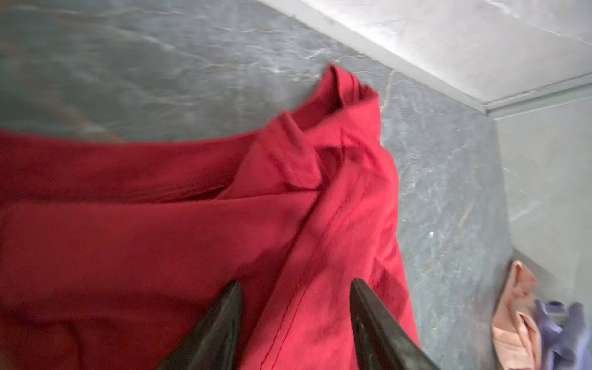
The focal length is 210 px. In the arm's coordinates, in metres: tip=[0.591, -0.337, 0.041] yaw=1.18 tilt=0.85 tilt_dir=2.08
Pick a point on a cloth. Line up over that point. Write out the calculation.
Cloth: pixel (516, 335)
Spot straight below the gripper: (294, 295)
Gap right in the picture: about 0.392 m
Gap up in the picture: about -0.132 m
Picture right, in the arm's axes = (cos(yaw), sin(yaw)) = (cos(1.18), sin(1.18)) = (0.381, 0.925)
Picture up, in the arm's axes = (-sin(yaw), cos(yaw)) = (-0.925, 0.381)
Move = gap right * picture right + gap up * picture up = 0.392 * (0.381, 0.925) + (-0.132) * (-0.925, 0.381) = (0.271, 0.312) m
Goal = tip + move = (0.591, -0.337) + (0.271, 0.312) = (0.862, -0.025) m
Distance to move = sqrt(0.271^2 + 0.312^2) = 0.413 m
Lined up before moving (within 0.02 m)? 0.413 >= 0.02, so no
